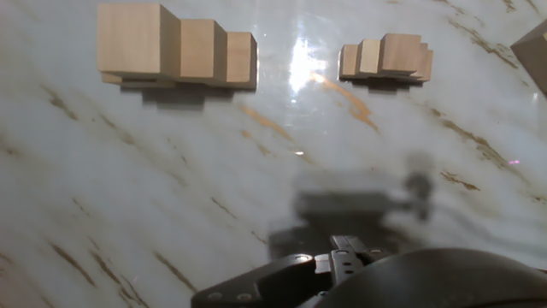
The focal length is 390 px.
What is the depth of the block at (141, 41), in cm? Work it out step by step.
True span ≈ 6.3 cm
Edges: (97, 41), (179, 41)
Span in pixels = 179 − 97 = 82 px
Depth = focal length × true span ÷ span in pixels = 390 × 6.3 ÷ 82 = 30.0 cm
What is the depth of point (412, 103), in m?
0.419
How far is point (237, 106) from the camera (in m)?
0.430
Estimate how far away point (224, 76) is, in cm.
37.1
